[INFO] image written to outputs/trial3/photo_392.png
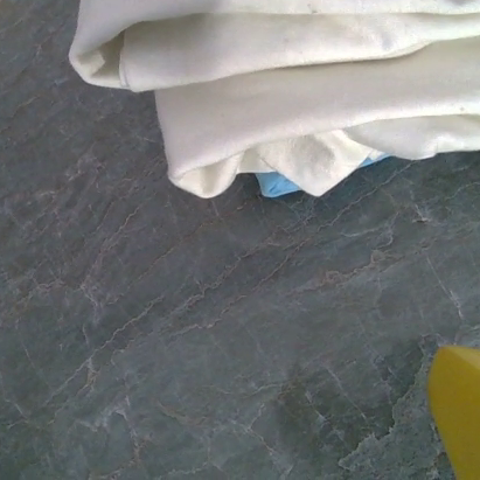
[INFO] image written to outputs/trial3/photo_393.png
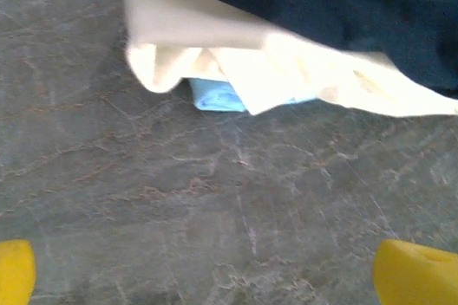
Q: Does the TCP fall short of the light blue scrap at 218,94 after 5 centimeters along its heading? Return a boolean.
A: true
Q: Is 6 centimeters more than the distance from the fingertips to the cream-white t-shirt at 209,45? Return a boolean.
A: false
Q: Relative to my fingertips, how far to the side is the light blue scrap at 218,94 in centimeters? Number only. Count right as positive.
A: +0.7
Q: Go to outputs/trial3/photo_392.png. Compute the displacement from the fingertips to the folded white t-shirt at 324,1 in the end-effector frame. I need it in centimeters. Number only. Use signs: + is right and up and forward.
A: (+4.1, +6.4, +9.6)
